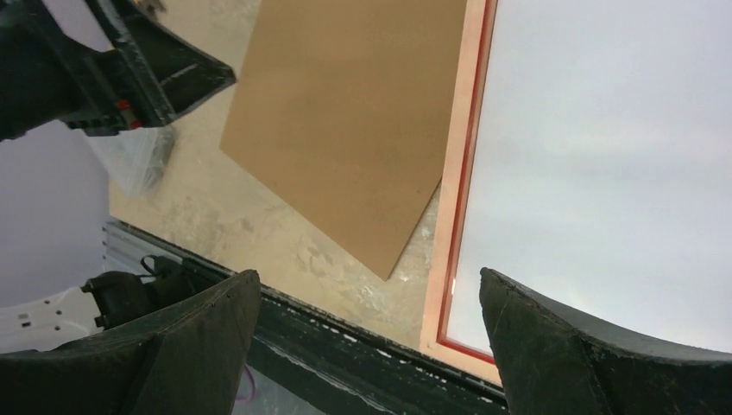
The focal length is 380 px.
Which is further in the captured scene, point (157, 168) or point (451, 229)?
point (157, 168)

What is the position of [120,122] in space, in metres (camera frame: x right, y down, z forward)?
(-0.168, -0.060, 0.247)

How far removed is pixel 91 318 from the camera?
0.440 m

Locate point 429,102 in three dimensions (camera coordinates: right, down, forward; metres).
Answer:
(0.053, -0.103, 0.349)

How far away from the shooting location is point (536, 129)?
0.303 meters

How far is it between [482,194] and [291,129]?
23.9 centimetres

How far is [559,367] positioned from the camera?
84mm

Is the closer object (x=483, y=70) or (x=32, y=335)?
(x=483, y=70)

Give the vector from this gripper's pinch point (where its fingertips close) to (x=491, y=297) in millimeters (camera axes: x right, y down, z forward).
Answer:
(44, 4, -17)

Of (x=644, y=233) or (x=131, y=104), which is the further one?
(x=644, y=233)

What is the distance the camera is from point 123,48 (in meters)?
0.221

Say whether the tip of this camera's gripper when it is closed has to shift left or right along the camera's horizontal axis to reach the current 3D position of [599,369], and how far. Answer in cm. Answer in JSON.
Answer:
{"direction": "right", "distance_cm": 4.4}

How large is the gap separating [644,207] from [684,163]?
1.47 inches

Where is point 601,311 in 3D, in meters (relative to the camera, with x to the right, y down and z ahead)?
(0.178, 0.077, 0.289)

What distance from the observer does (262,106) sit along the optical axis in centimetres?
46.7

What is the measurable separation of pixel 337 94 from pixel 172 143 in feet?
1.069

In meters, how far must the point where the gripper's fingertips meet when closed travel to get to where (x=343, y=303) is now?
0.292

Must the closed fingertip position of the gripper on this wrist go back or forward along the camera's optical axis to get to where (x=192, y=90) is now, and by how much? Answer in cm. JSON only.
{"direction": "forward", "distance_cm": 12.1}

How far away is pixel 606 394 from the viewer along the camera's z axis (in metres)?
0.068

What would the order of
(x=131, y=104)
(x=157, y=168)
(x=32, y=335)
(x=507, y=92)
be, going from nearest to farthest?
(x=131, y=104)
(x=507, y=92)
(x=32, y=335)
(x=157, y=168)

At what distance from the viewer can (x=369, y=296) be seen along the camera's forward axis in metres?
0.407

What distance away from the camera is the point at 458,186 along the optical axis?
1.090 ft

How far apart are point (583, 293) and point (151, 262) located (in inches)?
25.96

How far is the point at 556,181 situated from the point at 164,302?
1.708 ft

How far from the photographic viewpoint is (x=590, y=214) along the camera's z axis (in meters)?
0.288

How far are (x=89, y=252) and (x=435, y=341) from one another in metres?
0.718

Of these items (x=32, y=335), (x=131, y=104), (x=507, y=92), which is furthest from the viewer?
(x=32, y=335)
